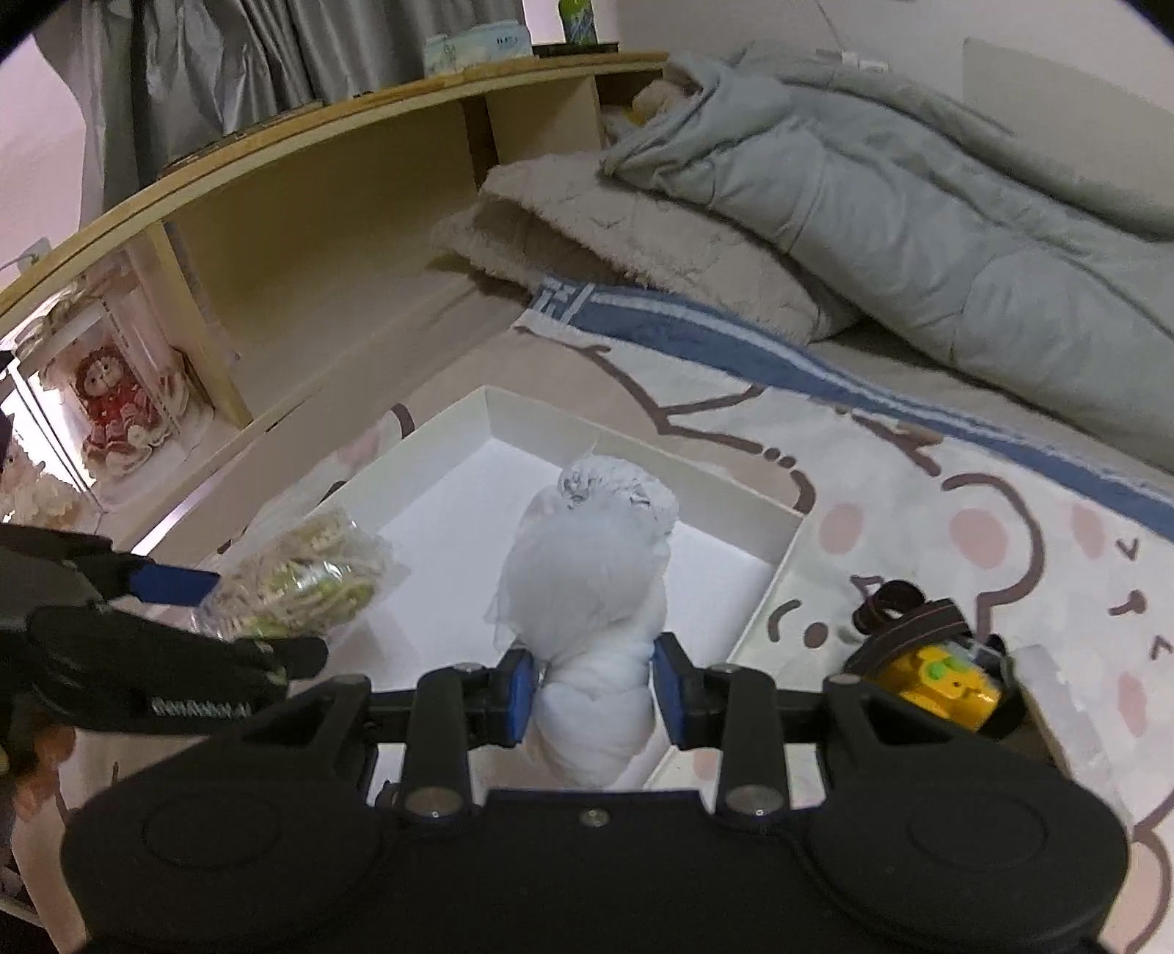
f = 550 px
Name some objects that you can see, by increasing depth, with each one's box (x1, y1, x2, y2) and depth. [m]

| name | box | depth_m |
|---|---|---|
| black strap | [843, 580, 972, 677] | 0.253 |
| gray quilt | [604, 45, 1174, 470] | 0.400 |
| white open box | [320, 387, 802, 789] | 0.409 |
| beige fluffy pillow | [433, 153, 859, 344] | 0.598 |

